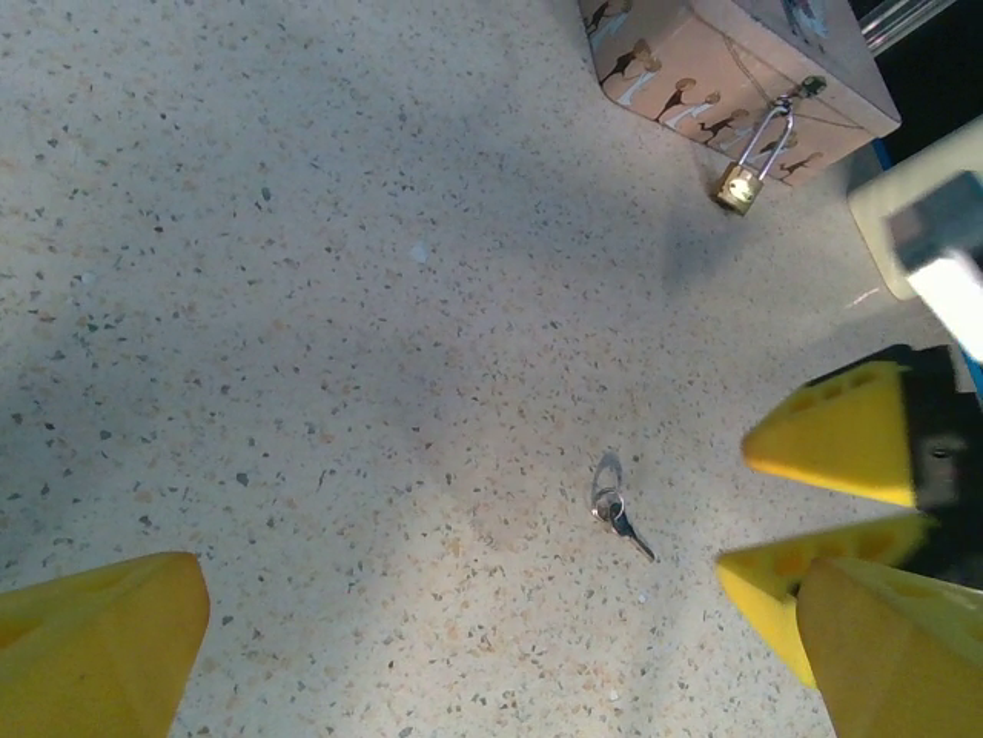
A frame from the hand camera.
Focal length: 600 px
- Once the picture is rotated 180 degrees, which would have the larger top-origin y pixel value, the brass padlock @ column 741, row 188 or the key @ column 616, row 508?
Options: the brass padlock | the key
- the brass padlock
- Imagine wiping the image blank with a sideways stroke beginning at the left border. Does the pink tin @ column 722, row 79 vanish ahead of the centre point?
Options: yes | no
- no
- Comparing closeness to the camera, which of these claims is a mistake: the brass padlock @ column 741, row 188 is nearer or the key @ column 616, row 508 is nearer?
Options: the brass padlock is nearer | the key is nearer
- the brass padlock is nearer
- Does the left side of the frame lie nearer to the brass padlock @ column 741, row 188 than the right side does?
Options: no | yes
- no
- In a depth visualization where nearer surfaces are drawn brighter, which would appear brighter, the key @ column 616, row 508 or the brass padlock @ column 741, row 188?
Options: the brass padlock | the key
- the key
